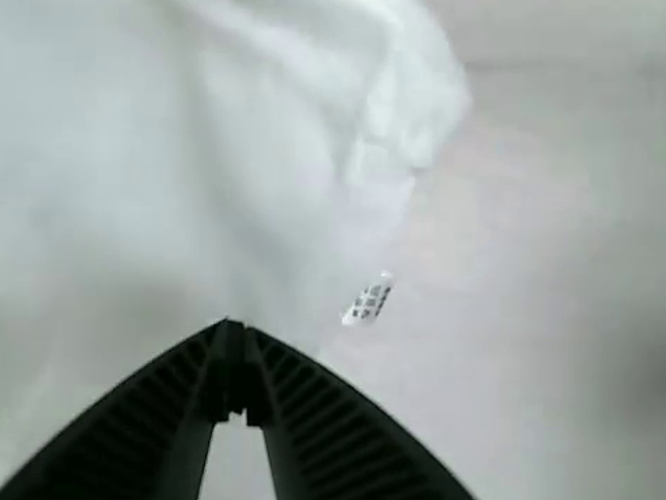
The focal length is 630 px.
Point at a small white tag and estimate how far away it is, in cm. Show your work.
Location: (366, 307)
Opposite edges: (353, 324), (392, 277)
Span in pixels = sqrt((392 - 353)^2 + (324 - 277)^2) = 61 px
True span: about 1.9 cm
Distance from the camera = focal length * true span / span in pixels = 630 * 1.9 / 61 = 19.6 cm
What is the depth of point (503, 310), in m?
0.19
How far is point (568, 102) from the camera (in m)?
0.16
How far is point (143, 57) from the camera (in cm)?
15.1
